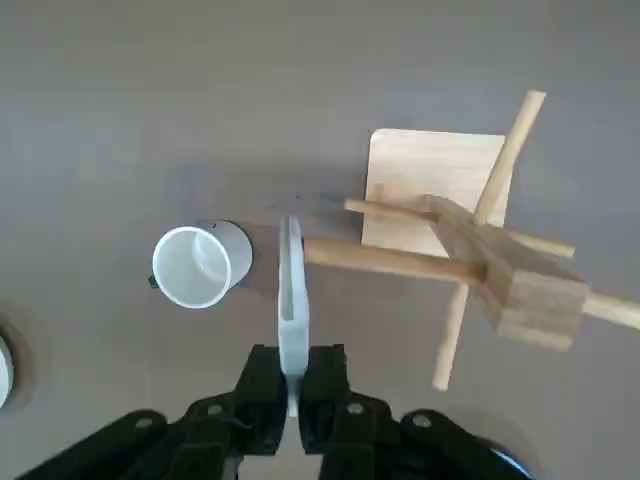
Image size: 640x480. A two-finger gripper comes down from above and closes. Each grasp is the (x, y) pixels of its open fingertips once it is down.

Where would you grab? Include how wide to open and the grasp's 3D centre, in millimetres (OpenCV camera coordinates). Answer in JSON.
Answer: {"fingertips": [[180, 219], [202, 261]], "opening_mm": 56, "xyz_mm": [-155, -4, 456]}

